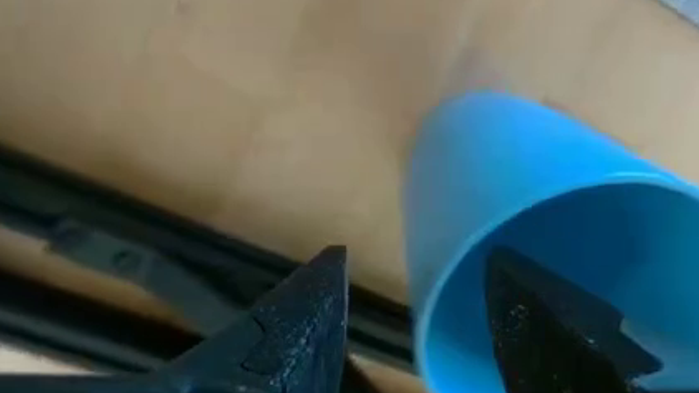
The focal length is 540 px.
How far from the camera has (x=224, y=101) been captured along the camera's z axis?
20.4cm

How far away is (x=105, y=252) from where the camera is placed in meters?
0.207

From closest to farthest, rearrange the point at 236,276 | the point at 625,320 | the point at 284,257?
the point at 625,320, the point at 236,276, the point at 284,257

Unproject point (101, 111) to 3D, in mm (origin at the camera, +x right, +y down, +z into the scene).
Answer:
(-93, -32, 203)

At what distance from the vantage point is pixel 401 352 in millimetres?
237

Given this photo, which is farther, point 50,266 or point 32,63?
point 50,266

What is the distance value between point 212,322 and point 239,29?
111 mm

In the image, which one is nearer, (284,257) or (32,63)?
(32,63)

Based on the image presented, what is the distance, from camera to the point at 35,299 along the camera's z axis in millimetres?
215

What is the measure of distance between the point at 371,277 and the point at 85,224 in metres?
0.121

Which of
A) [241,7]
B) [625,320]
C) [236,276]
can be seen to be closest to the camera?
[625,320]

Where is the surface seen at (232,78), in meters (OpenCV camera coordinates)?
(-0.044, -0.044, 0.200)

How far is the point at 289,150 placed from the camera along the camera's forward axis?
0.216 m

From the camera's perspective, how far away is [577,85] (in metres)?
0.214

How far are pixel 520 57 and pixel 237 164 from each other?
0.120m

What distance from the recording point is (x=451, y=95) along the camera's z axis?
209 millimetres

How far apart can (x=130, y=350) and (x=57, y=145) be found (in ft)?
0.284

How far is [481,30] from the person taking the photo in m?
0.199

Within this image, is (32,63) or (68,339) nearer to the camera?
(32,63)

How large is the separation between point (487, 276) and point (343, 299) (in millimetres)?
28

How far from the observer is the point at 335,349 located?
0.292ft

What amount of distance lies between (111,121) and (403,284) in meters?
0.143

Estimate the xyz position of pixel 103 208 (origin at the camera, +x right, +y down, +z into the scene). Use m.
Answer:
(-0.092, 0.004, 0.204)
